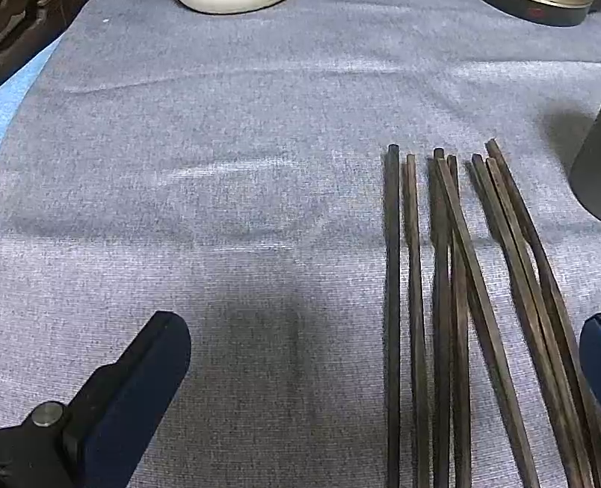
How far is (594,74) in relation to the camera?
1.167 ft

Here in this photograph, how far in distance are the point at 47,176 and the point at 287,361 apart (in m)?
0.217

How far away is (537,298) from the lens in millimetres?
225

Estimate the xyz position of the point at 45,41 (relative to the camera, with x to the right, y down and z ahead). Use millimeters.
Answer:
(-301, -212, 428)

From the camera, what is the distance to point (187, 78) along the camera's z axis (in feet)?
1.168

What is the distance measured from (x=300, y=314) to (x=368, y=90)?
194 mm

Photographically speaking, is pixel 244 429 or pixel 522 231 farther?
pixel 522 231

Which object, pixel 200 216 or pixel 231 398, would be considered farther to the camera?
pixel 200 216

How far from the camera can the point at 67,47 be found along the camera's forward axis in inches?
15.40

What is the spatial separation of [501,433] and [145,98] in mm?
336

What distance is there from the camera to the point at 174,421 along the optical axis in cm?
20.4

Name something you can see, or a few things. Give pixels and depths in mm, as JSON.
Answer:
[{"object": "grey tablecloth", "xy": [203, 195], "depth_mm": 283}]

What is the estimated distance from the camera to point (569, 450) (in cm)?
17.9

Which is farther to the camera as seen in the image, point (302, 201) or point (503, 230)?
point (302, 201)

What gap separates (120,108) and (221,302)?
0.194 m

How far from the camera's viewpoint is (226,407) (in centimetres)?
20.8

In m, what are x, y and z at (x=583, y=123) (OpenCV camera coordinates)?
(0.229, -0.094, 0.313)

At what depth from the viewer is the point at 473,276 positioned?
233mm
